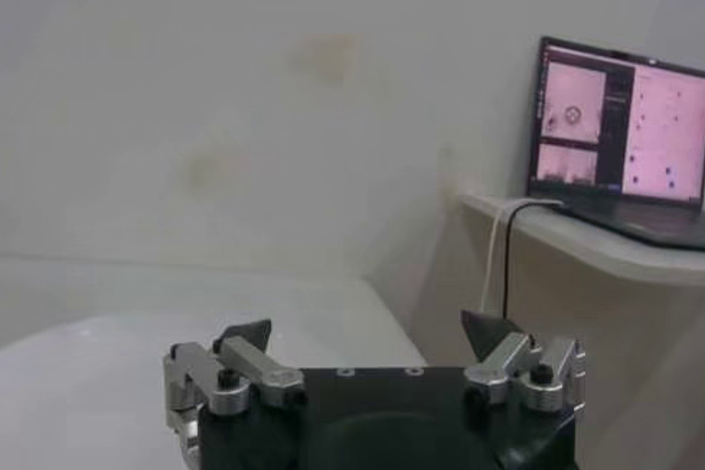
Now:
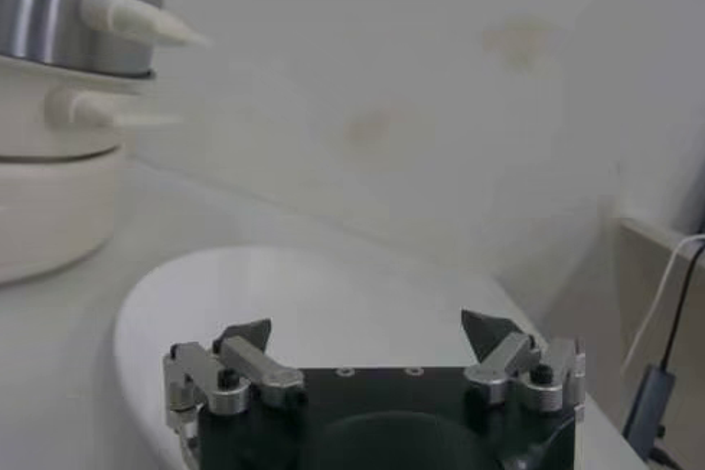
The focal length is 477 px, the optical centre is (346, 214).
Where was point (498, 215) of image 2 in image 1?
[350, 220]
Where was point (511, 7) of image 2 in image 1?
[310, 30]
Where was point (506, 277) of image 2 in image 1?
[374, 275]
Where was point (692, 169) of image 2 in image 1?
[511, 139]
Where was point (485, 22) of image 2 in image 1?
[289, 47]
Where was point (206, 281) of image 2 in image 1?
[18, 370]
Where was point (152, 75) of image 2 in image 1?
out of view
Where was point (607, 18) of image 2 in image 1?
[400, 22]
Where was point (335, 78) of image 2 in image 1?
[158, 128]
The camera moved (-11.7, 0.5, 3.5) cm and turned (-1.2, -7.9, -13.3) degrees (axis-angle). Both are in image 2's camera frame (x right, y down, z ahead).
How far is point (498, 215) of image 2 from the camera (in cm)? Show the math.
Match in image 1: (350, 220)
Lens distortion: small
Corrected for the turn = (350, 220) rotated by (1.2, 7.9, 13.3) degrees = (415, 219)
Disparity in x = 415 - 498 = -83 px
Pixels from centre = 415 - 346 = 69 px
Depth = (focal length · move right - pixels from centre · move ahead) / disparity = (477 · (-11.7) - 69 · 3.5) / (-83) = (-5580.9 - 241.5) / (-83) = -5822.4 / (-83) = 70.1 cm
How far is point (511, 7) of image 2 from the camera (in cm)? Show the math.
Match in image 1: (310, 30)
Lens distortion: small
Corrected for the turn = (310, 30) rotated by (1.2, 7.9, 13.3) degrees = (420, 22)
Disparity in x = 420 - 511 = -91 px
Pixels from centre = 420 - 346 = 74 px
Depth = (focal length · move right - pixels from centre · move ahead) / disparity = (477 · (-11.7) - 74 · 3.5) / (-91) = (-5580.9 - 259) / (-91) = -5839.9 / (-91) = 64.2 cm
